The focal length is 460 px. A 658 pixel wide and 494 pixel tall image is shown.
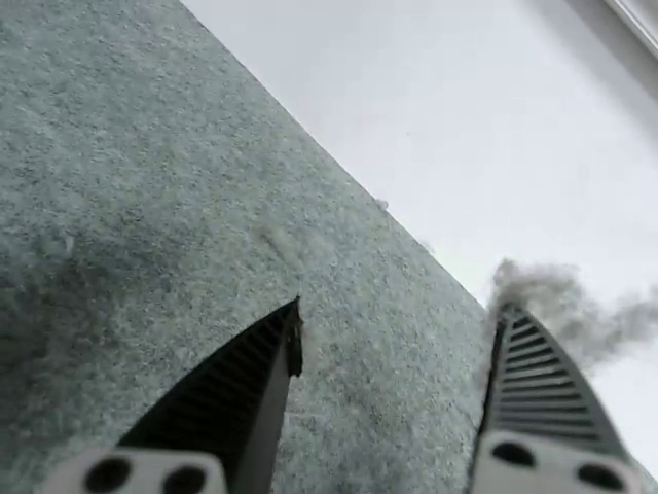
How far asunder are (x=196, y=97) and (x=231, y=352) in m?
0.289

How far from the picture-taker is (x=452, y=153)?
40.6 cm

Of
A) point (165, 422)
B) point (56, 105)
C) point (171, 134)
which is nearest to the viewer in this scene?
point (165, 422)

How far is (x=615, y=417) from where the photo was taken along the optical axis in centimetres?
46.5

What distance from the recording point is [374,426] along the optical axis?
0.846 ft

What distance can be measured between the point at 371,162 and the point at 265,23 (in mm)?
155

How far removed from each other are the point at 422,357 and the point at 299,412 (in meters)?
0.129

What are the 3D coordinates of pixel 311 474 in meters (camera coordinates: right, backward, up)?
(-0.008, -0.213, -0.104)

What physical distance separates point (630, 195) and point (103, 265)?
15.11 inches

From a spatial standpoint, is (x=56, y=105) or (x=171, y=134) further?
(x=171, y=134)

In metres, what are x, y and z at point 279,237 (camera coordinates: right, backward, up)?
(-0.033, -0.307, 0.008)

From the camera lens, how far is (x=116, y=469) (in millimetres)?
71

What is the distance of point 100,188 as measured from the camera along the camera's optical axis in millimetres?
236

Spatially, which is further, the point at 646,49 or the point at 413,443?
the point at 646,49

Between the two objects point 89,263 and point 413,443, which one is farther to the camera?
point 413,443

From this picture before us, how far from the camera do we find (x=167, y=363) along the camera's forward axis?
201mm

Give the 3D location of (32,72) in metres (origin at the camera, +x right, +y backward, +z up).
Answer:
(-0.164, -0.257, 0.098)

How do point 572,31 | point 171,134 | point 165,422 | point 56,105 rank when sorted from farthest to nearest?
point 572,31
point 171,134
point 56,105
point 165,422

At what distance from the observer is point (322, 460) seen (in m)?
0.221

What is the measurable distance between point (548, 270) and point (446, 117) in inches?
6.56

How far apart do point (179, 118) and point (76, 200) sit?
117 mm

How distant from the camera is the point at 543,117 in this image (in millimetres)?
370

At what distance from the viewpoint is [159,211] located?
0.831 feet
